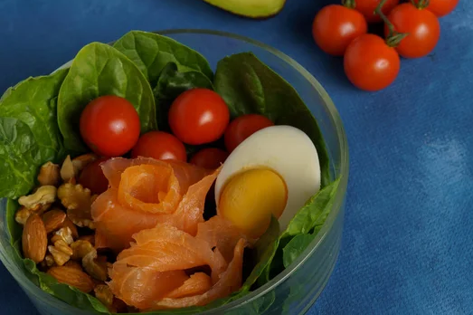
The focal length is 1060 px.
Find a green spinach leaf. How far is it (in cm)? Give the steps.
Pixel: (267, 99)
Edges: (221, 60), (329, 164)
Apparent size = √((329 - 221)² + (164 - 60)²) = 150 px
Real size ≈ 7.5 cm
Depth = focal length × real size / apparent size = 1060 × 7.5 / 150 = 53.0 cm
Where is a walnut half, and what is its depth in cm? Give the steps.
Pixel: (39, 197)
Edges: (21, 205), (56, 191)
Apparent size = √((56 - 21)² + (205 - 191)²) = 38 px
Real size ≈ 1.8 cm
Depth = focal length × real size / apparent size = 1060 × 1.8 / 38 = 50.2 cm
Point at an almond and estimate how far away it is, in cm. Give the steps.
Pixel: (72, 278)
Edges: (49, 269), (93, 286)
Apparent size = √((93 - 49)² + (286 - 269)²) = 47 px
Real size ≈ 2.1 cm
Depth = focal length × real size / apparent size = 1060 × 2.1 / 47 = 47.4 cm
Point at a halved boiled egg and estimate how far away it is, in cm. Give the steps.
Pixel: (268, 178)
Edges: (228, 219), (308, 137)
Apparent size = √((308 - 228)² + (219 - 137)²) = 115 px
Real size ≈ 5.3 cm
Depth = focal length × real size / apparent size = 1060 × 5.3 / 115 = 48.9 cm
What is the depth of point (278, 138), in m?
0.50
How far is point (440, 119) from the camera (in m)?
0.59
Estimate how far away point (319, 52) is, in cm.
61.6
